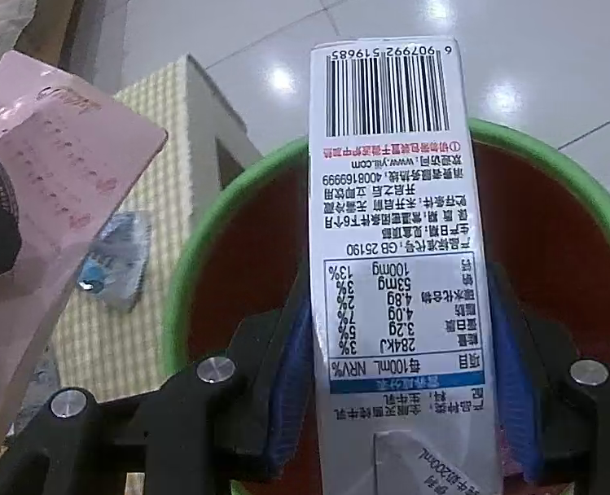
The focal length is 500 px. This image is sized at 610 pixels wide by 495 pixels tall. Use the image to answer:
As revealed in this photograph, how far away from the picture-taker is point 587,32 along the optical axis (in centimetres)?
76.6

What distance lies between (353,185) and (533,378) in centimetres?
5.7

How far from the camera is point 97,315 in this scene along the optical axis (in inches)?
13.52

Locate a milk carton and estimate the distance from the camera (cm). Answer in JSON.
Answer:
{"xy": [398, 258], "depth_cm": 10.5}

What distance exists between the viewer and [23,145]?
0.491 feet

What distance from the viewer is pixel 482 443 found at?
9.4 centimetres

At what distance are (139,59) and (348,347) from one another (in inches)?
54.37

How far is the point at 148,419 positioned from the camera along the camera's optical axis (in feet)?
0.255

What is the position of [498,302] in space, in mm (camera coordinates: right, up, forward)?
(40, -13, 100)

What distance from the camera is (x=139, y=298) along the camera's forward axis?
0.333m

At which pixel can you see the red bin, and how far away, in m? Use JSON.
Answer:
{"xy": [207, 250], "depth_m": 0.282}

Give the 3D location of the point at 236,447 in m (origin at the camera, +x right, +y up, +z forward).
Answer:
(-0.012, -0.033, 0.077)

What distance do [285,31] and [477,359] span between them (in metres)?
1.118

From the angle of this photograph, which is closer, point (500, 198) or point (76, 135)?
point (76, 135)

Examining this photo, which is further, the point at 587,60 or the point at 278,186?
the point at 587,60

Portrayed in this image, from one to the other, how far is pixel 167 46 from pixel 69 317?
109.0 cm

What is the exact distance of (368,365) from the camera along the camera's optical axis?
0.335 ft

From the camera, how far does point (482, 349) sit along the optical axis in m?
0.098

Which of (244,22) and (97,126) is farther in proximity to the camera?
(244,22)
